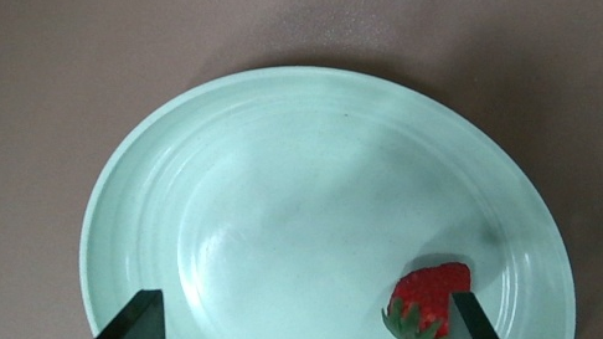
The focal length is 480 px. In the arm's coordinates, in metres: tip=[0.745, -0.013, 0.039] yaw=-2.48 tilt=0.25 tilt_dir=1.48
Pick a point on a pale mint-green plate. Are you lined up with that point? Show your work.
Pale mint-green plate: at (278, 194)
Going straight down, the gripper lands at: (330, 243)
Gap right in the picture ≈ -0.020 m
Gap up in the picture ≈ 0.021 m
Picture right, in the arm's axes = (cos(yaw), sin(yaw)) = (cos(-2.48), sin(-2.48)) = (-0.789, -0.614)
Picture up, in the arm's axes = (-sin(yaw), cos(yaw)) = (0.614, -0.789)
Move = gap right · picture right + gap up · picture up = -0.020 · (-0.789, -0.614) + 0.021 · (0.614, -0.789) = (0.029, -0.004) m
Goal = tip + move = (0.745, -0.013) + (0.029, -0.004) = (0.774, -0.017) m
Length of the move = √(0.029² + (-0.004)²) = 0.029 m
Lined up (within 0.02 m)? 0.029 ≥ 0.02, so no
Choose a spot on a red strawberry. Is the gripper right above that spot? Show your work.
Red strawberry: at (416, 318)
Going straight down, the gripper lands at: (330, 243)
Gap right in the picture ≈ 0.037 m
Gap up in the picture ≈ -0.020 m
Picture right, in the arm's axes = (cos(yaw), sin(yaw)) = (cos(-2.48), sin(-2.48)) = (-0.789, -0.614)
Picture up, in the arm's axes = (-sin(yaw), cos(yaw)) = (0.614, -0.789)
Move = gap right · picture right + gap up · picture up = 0.037 · (-0.789, -0.614) + (-0.020) · (0.614, -0.789) = (-0.041, -0.007) m
Goal = tip + move = (0.745, -0.013) + (-0.041, -0.007) = (0.704, -0.020) m
Length of the move = √((-0.041)² + (-0.007)²) = 0.042 m
Lined up (within 0.02 m)? 0.042 ≥ 0.02, so no
